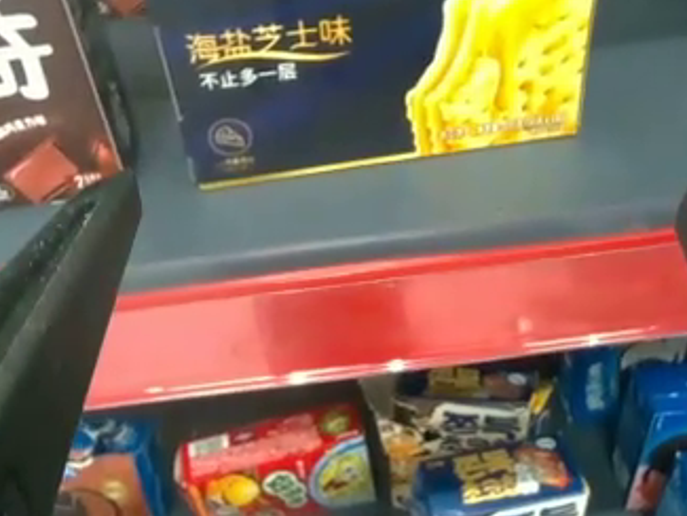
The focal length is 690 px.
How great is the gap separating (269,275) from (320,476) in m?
0.403

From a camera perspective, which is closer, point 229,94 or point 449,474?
point 229,94

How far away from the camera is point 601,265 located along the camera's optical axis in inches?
9.93

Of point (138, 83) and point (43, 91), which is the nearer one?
point (43, 91)

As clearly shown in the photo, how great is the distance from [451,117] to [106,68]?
14.1 centimetres

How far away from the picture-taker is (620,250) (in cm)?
25.1

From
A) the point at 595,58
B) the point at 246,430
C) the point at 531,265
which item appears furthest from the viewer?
the point at 246,430

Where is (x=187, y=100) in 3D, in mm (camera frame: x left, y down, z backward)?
(59, -60, -263)

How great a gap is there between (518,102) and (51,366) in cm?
23.5

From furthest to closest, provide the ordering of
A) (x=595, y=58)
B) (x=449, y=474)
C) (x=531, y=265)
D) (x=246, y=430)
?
1. (x=246, y=430)
2. (x=449, y=474)
3. (x=595, y=58)
4. (x=531, y=265)

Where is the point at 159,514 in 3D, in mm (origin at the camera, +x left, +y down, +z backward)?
(165, 232, -631)

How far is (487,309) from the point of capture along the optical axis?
25.5 cm

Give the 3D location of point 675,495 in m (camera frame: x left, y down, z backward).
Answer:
(-0.254, 0.181, -0.524)

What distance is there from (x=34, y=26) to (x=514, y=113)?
7.34 inches

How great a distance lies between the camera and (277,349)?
256 mm

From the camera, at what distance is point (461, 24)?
0.257 metres

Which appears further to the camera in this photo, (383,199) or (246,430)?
(246,430)

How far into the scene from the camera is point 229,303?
250 mm

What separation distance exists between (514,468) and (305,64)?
33.7 cm

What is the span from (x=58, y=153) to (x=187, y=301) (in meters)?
0.086

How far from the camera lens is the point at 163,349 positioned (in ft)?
0.832

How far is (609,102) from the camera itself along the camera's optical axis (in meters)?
0.317

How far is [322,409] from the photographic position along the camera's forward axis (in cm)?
61.6
